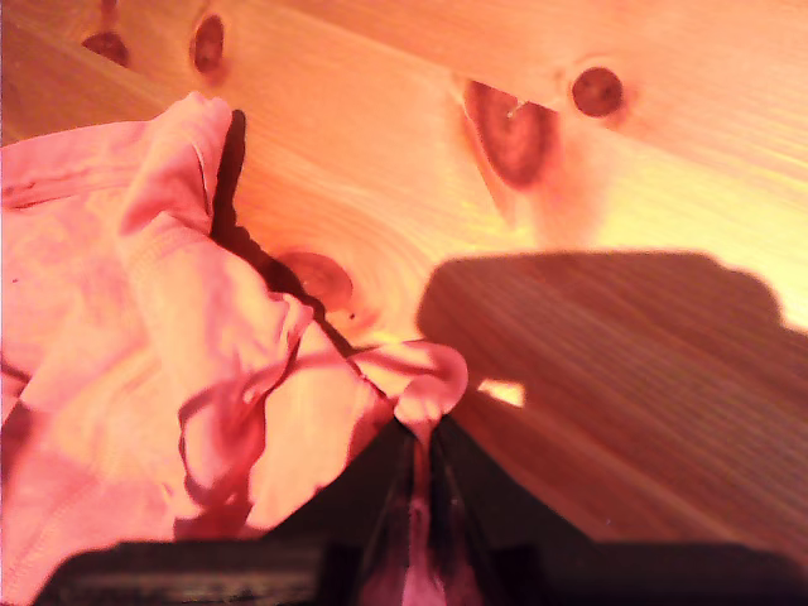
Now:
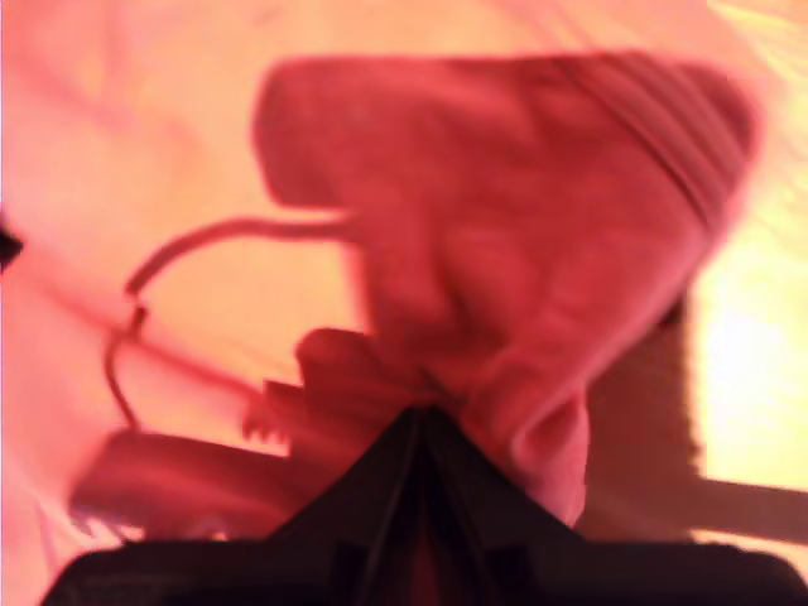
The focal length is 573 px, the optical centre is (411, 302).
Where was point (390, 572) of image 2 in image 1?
on the gripper
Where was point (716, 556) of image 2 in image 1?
on the gripper
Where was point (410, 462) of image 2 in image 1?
on the gripper
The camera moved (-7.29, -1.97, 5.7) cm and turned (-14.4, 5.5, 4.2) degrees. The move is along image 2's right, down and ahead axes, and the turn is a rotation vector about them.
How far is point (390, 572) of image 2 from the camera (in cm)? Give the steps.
Same point in image 1: it moves with the camera, so can't triangulate
Depth ~ 8.9 cm
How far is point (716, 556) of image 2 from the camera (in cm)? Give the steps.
Same point in image 1: it moves with the camera, so can't triangulate
Depth ~ 5.6 cm
